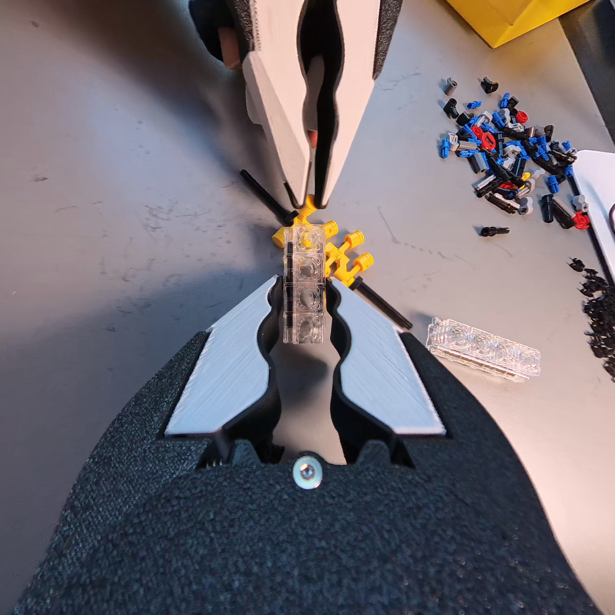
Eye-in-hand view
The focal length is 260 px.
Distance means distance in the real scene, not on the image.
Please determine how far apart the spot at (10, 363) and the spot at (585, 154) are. 46.0 cm
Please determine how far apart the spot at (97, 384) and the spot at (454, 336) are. 19.5 cm
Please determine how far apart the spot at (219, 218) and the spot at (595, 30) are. 52.7 cm
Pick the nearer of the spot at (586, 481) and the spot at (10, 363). the spot at (10, 363)
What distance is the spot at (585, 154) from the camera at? 24.6 cm
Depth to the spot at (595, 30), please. 32.0 cm
